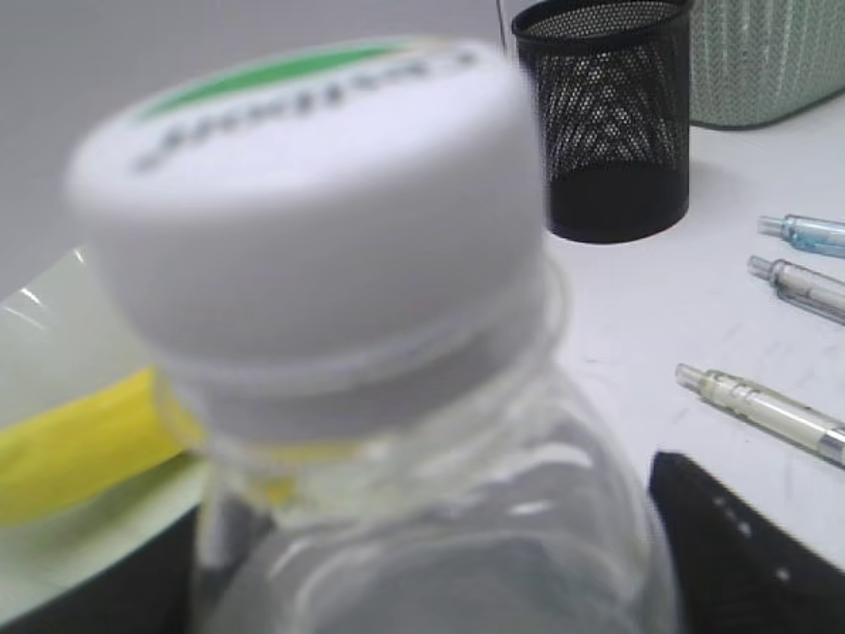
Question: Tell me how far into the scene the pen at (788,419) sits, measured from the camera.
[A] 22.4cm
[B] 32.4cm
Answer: A

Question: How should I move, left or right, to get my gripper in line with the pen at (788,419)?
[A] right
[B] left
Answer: A

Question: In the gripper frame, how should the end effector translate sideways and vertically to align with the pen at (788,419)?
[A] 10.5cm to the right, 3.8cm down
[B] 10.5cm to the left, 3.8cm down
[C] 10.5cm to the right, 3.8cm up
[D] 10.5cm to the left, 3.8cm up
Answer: A

